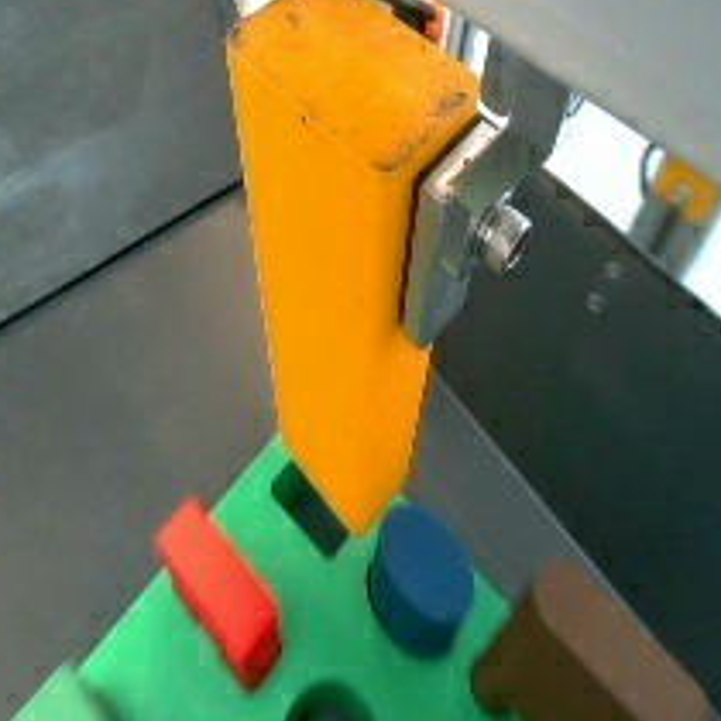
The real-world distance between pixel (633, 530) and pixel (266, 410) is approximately 0.26 meters.
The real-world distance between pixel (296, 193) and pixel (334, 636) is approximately 0.22 meters.
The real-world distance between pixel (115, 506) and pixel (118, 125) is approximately 0.26 meters.
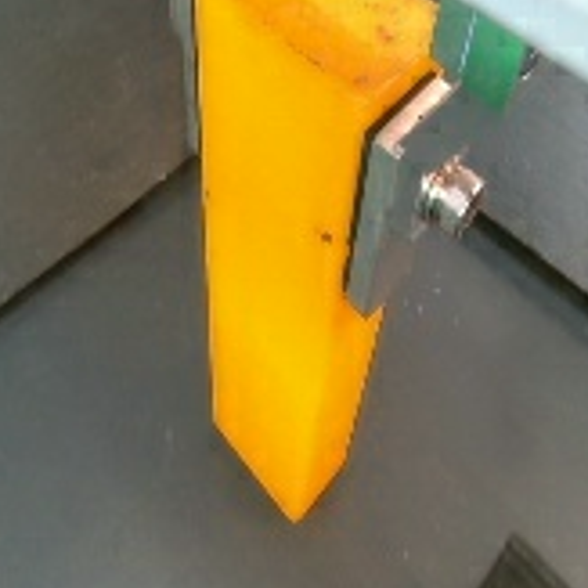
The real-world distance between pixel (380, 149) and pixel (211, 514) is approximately 0.15 meters.
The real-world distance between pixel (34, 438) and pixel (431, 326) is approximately 0.18 meters.
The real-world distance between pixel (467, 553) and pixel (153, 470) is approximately 0.13 meters.
